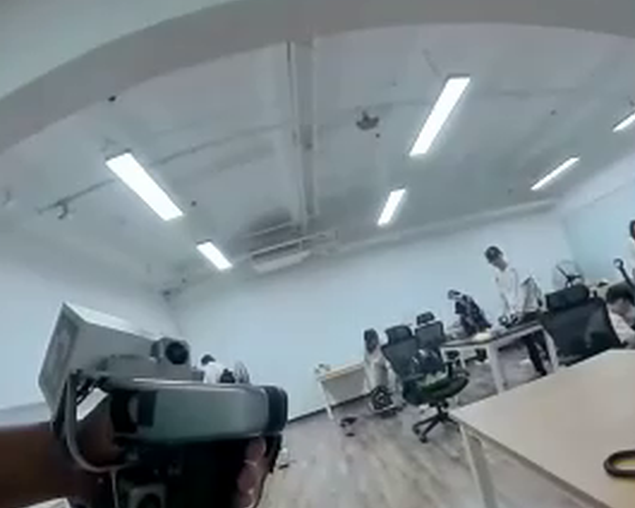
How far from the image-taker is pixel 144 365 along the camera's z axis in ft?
0.768

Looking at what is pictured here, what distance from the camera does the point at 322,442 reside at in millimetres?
4006

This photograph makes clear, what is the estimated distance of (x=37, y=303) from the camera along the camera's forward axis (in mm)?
3076

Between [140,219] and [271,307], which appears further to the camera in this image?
[271,307]

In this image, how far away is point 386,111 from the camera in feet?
12.883

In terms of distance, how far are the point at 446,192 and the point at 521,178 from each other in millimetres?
1306

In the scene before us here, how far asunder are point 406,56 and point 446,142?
66.59 inches

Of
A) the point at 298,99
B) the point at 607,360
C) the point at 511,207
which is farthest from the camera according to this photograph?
the point at 511,207

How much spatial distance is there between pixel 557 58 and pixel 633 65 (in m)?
1.165

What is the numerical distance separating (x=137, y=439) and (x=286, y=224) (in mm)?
5585

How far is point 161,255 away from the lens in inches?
205.98

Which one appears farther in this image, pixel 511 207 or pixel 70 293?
pixel 511 207

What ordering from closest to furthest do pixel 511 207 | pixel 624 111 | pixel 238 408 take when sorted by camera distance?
pixel 238 408 → pixel 624 111 → pixel 511 207

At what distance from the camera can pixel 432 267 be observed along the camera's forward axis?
18.312ft

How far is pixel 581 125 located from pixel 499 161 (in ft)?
4.328

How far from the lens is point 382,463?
8.906 feet

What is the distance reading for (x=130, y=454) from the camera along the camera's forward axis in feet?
0.636

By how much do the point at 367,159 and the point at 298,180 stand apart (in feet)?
3.021

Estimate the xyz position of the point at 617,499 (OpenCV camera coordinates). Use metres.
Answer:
(0.465, 0.357, 0.356)

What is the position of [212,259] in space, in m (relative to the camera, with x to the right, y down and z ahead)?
(-1.374, 0.050, 4.776)

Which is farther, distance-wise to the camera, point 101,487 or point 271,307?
point 271,307

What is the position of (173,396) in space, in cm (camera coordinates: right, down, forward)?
(-7.7, 7.0, 17.5)

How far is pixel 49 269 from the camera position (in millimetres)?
3420
